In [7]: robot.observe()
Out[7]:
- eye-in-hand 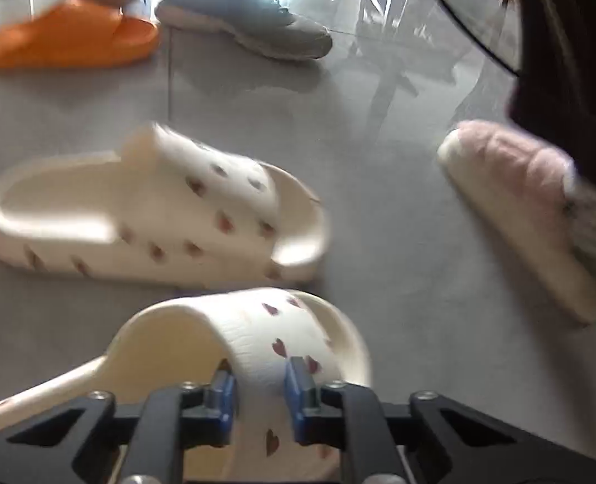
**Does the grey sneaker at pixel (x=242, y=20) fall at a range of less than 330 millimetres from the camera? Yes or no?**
no

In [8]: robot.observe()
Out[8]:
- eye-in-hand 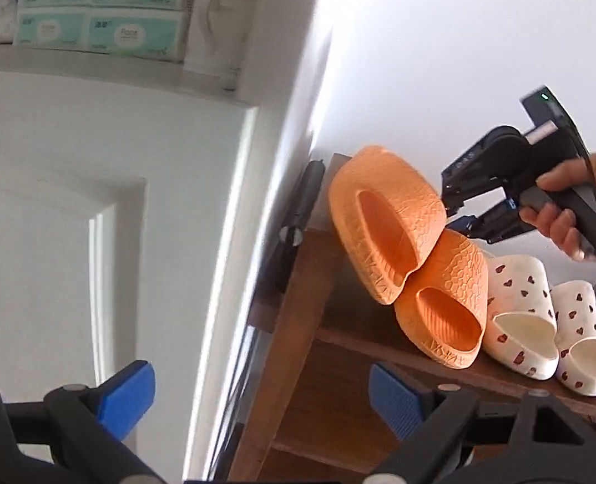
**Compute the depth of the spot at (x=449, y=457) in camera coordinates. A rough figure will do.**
73 millimetres

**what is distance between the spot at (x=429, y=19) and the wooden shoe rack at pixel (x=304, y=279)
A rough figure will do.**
428 millimetres

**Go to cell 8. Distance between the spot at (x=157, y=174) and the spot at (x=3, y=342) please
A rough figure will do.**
312 millimetres

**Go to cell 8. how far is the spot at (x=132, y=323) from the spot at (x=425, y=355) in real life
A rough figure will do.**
263 millimetres

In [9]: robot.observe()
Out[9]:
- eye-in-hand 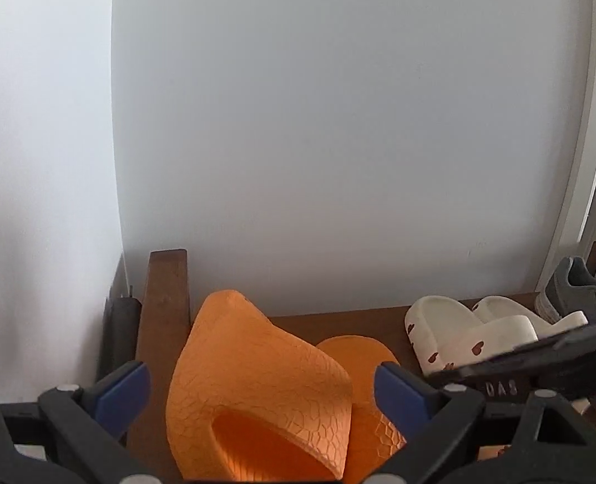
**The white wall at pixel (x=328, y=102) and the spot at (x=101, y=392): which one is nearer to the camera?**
the spot at (x=101, y=392)

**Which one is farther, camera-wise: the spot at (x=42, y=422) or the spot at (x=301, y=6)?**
the spot at (x=301, y=6)

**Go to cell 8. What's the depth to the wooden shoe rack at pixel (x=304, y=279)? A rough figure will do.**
364 millimetres

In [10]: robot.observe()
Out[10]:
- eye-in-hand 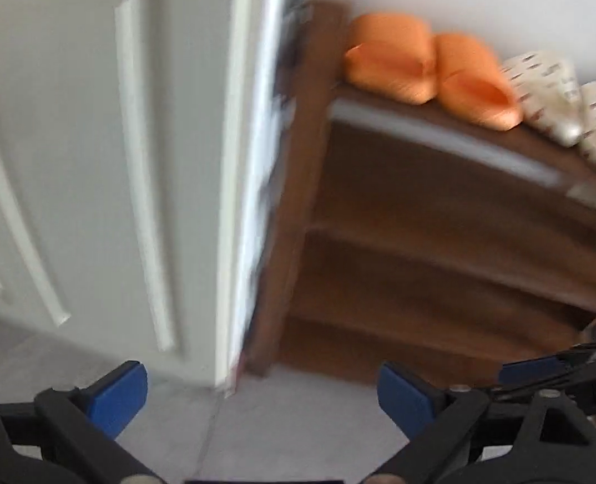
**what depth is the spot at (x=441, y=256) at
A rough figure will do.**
525 millimetres

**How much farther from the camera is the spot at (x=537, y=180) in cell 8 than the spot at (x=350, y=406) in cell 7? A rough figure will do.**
214 millimetres

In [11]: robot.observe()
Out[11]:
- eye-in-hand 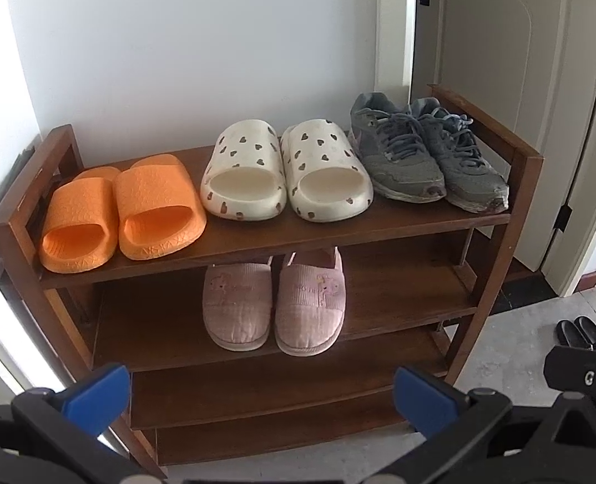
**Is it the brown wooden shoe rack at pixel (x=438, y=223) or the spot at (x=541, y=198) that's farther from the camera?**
the spot at (x=541, y=198)

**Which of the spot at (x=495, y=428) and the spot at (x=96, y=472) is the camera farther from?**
the spot at (x=495, y=428)

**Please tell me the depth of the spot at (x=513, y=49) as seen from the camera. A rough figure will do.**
1150 millimetres

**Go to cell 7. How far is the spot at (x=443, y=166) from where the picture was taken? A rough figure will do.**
402 millimetres

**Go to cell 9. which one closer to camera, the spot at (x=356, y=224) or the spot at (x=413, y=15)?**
the spot at (x=413, y=15)

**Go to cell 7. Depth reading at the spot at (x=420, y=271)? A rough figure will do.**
311 millimetres

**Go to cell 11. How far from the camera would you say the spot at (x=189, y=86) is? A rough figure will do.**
629 millimetres

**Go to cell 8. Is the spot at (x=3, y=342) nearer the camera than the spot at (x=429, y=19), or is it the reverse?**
the spot at (x=3, y=342)

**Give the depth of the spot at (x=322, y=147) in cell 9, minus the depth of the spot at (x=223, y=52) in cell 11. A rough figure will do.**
-182 millimetres

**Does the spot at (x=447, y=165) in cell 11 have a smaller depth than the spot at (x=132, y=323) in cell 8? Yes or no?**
no

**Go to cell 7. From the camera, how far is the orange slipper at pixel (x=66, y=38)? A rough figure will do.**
344 millimetres

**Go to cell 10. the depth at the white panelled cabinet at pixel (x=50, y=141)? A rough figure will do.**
426 millimetres

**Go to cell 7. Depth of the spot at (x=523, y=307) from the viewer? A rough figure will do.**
319 millimetres

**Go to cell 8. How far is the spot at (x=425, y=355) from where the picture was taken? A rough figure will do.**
365 millimetres

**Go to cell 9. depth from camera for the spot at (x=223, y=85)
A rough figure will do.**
375 millimetres

